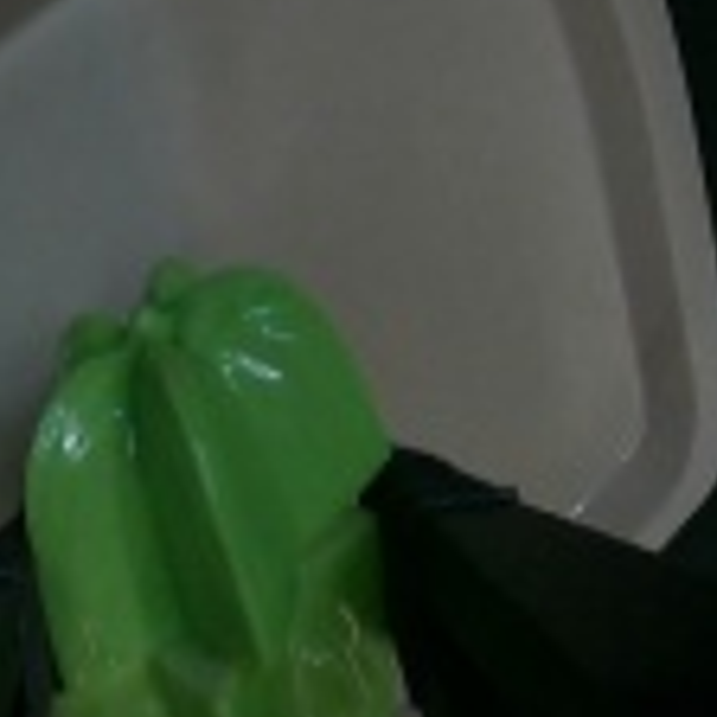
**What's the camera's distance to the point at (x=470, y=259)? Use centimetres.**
20.0 cm

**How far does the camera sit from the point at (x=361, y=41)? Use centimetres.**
18.4 cm

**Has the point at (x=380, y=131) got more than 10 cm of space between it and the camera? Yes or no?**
yes

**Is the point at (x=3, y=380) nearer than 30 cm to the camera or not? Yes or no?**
yes

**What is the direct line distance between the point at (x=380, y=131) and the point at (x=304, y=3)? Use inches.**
0.9 in

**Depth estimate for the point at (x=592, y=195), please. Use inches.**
8.4 in

